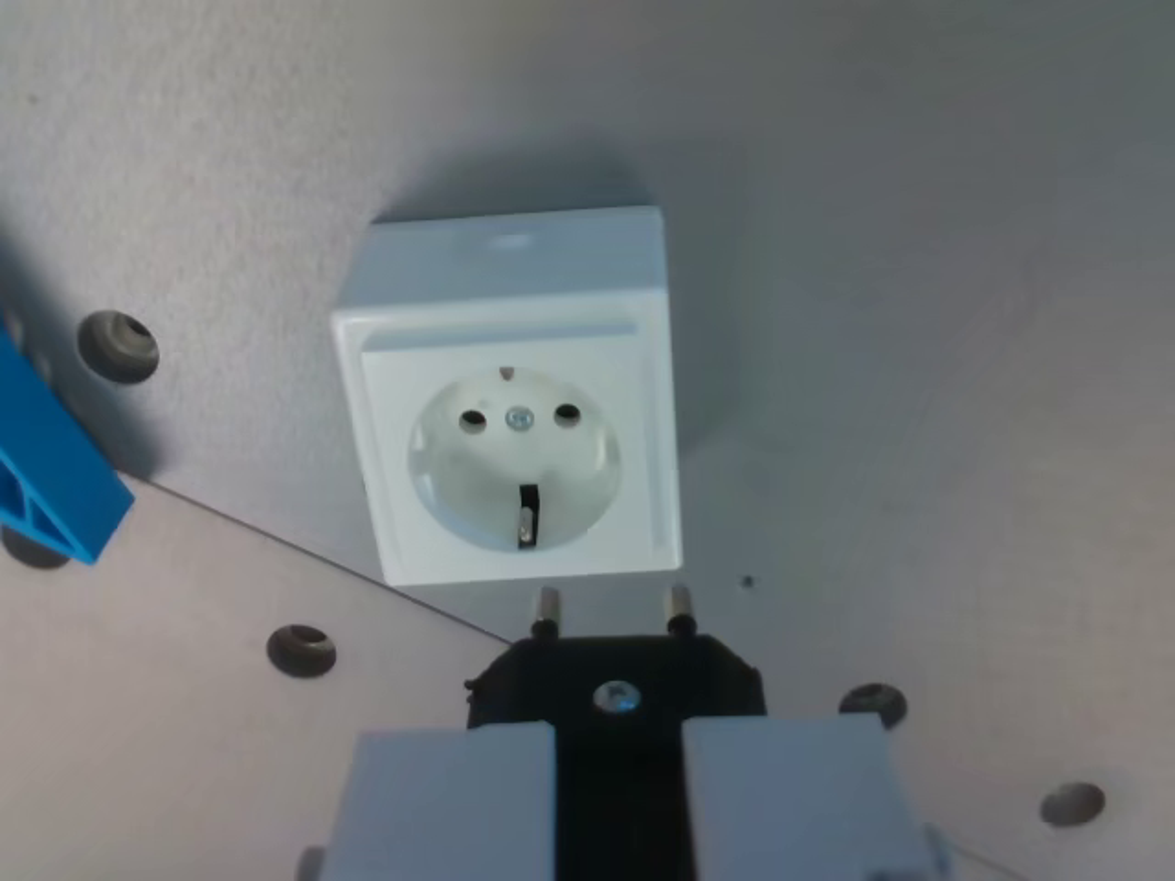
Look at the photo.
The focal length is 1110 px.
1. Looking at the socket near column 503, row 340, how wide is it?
5.9 cm
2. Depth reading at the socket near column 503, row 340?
19.6 cm
